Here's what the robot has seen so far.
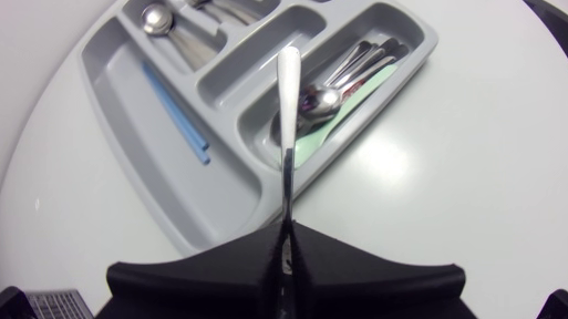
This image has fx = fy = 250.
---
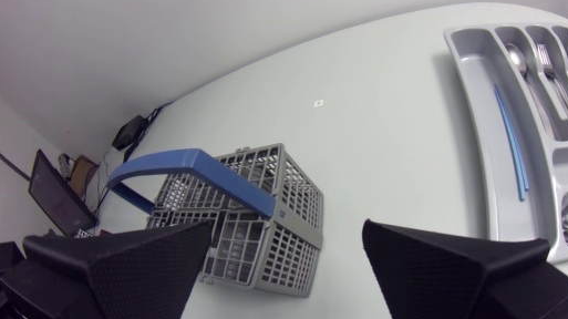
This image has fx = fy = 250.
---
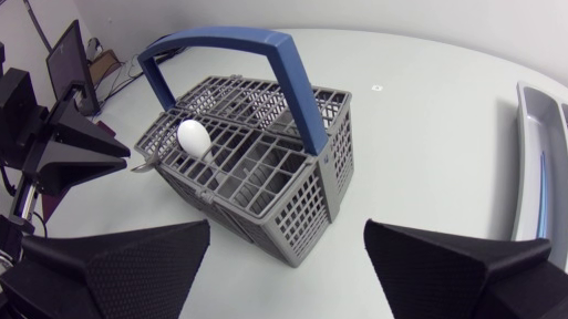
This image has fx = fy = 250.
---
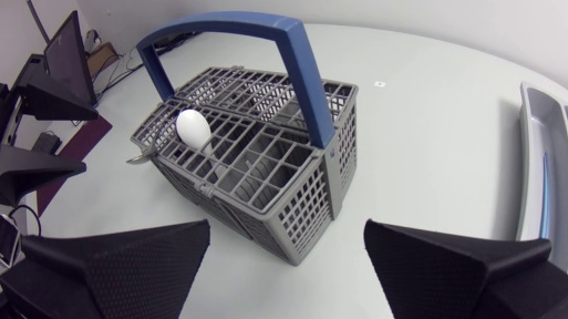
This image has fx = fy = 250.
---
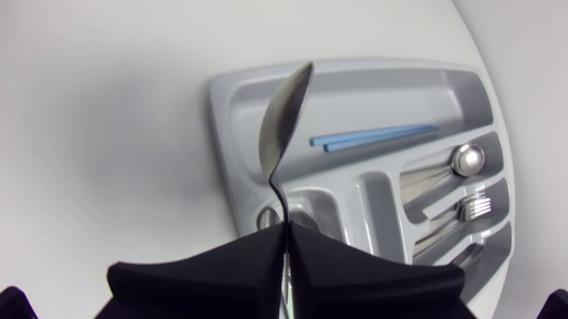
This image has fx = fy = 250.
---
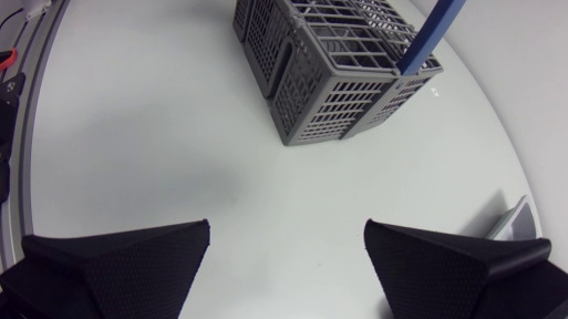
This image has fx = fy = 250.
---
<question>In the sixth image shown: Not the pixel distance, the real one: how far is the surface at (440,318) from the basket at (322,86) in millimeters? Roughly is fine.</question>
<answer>150 millimeters</answer>
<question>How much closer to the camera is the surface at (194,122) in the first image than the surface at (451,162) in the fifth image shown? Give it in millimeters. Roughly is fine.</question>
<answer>49 millimeters</answer>
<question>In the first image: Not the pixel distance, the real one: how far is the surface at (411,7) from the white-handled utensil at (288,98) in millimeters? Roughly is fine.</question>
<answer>239 millimeters</answer>
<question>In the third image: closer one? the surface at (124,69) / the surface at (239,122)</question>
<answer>The surface at (239,122)</answer>
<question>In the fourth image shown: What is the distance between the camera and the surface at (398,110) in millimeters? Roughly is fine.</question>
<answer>353 millimeters</answer>
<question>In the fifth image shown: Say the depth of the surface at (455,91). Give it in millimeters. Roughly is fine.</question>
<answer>301 millimeters</answer>
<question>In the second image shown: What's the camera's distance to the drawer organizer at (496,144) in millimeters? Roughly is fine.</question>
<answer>234 millimeters</answer>
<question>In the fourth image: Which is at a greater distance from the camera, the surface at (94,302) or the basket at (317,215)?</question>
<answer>The basket at (317,215)</answer>
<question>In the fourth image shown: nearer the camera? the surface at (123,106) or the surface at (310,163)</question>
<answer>The surface at (310,163)</answer>
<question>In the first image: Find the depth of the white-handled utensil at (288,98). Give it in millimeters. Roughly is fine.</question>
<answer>112 millimeters</answer>
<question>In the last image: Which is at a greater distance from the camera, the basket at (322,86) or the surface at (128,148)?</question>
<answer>The surface at (128,148)</answer>
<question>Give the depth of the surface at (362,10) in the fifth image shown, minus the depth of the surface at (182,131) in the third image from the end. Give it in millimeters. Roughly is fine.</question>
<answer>72 millimeters</answer>
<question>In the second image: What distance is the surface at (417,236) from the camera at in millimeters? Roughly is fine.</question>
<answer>74 millimeters</answer>
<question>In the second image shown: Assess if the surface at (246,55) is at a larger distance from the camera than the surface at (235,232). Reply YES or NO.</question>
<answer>YES</answer>
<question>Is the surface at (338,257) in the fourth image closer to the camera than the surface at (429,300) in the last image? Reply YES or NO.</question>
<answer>NO</answer>
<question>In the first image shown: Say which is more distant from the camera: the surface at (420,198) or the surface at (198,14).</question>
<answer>The surface at (198,14)</answer>
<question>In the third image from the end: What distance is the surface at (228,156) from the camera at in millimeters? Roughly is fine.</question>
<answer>211 millimeters</answer>
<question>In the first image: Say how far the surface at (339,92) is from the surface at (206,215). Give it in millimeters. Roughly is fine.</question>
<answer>152 millimeters</answer>
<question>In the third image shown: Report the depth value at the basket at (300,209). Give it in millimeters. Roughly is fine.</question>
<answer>204 millimeters</answer>
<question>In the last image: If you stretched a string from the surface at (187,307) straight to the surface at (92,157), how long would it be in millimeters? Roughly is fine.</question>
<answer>167 millimeters</answer>
